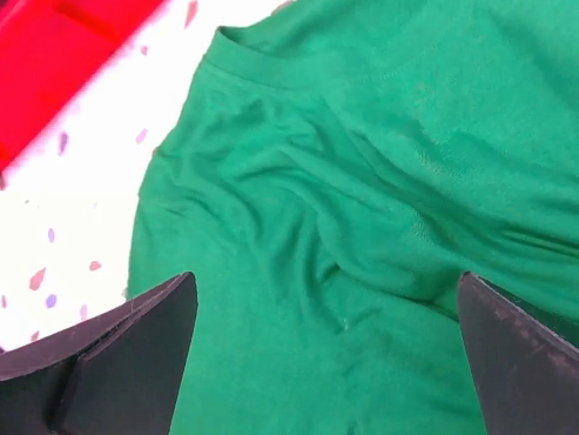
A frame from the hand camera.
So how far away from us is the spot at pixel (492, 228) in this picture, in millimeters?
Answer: ~174 millimeters
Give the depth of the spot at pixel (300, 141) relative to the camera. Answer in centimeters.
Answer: ~25.2 centimeters
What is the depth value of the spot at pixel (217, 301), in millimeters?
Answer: ~275 millimeters
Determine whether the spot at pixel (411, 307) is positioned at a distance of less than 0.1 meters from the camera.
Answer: No
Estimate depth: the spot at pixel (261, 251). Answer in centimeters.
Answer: ~25.9 centimeters
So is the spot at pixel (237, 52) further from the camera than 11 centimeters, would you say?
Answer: Yes
